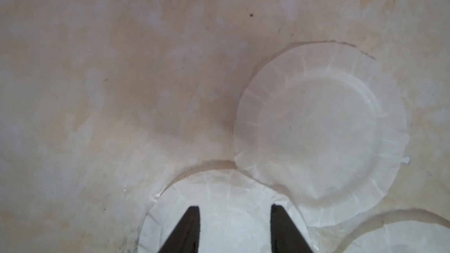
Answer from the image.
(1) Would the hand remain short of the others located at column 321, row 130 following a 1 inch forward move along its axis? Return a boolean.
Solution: true
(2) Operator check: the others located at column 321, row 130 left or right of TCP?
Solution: To line up with the others located at column 321, row 130, the gripper must shift right.
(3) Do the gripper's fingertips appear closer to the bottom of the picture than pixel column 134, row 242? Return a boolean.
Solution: False.
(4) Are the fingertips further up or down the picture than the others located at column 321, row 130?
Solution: In the picture, the fingertips appear further down.
